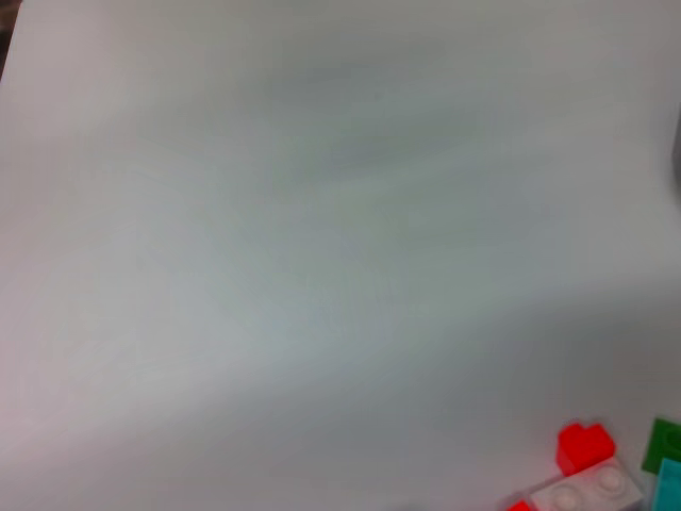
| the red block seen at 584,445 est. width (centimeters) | 2 |
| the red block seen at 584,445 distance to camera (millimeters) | 214 |
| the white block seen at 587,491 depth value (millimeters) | 211 |
